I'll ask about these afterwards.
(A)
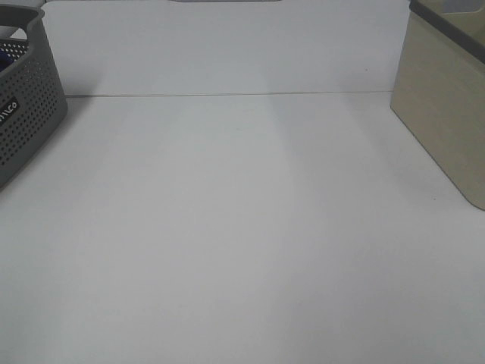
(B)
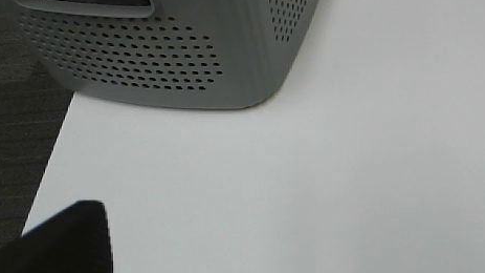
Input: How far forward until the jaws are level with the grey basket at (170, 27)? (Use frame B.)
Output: 285mm
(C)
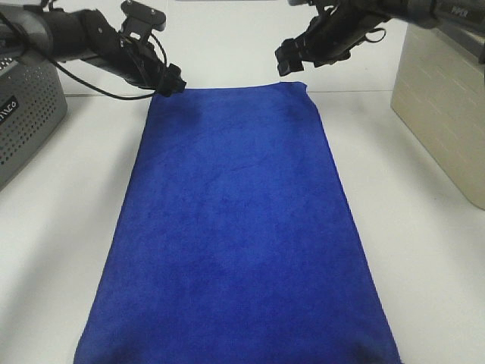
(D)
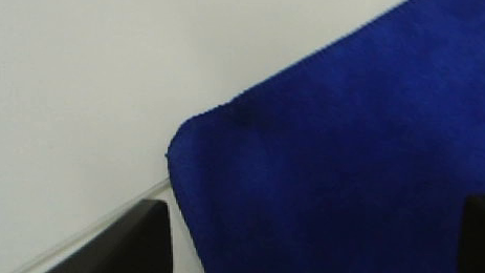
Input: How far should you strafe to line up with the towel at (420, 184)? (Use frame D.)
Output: right by 45mm
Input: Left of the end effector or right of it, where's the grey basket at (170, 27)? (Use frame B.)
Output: left
